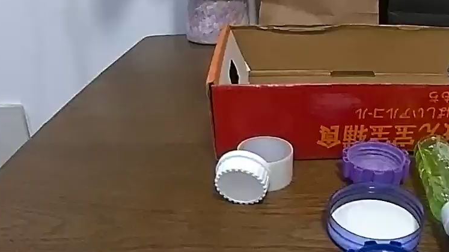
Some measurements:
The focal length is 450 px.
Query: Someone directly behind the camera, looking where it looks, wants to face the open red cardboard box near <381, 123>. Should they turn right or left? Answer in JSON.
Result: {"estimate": "right"}
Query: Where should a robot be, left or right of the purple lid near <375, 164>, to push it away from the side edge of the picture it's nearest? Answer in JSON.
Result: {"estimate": "right"}
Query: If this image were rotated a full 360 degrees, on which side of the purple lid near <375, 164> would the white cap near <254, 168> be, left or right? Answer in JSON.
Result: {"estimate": "left"}
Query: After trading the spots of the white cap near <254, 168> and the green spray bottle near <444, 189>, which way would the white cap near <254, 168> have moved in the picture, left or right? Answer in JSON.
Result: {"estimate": "right"}
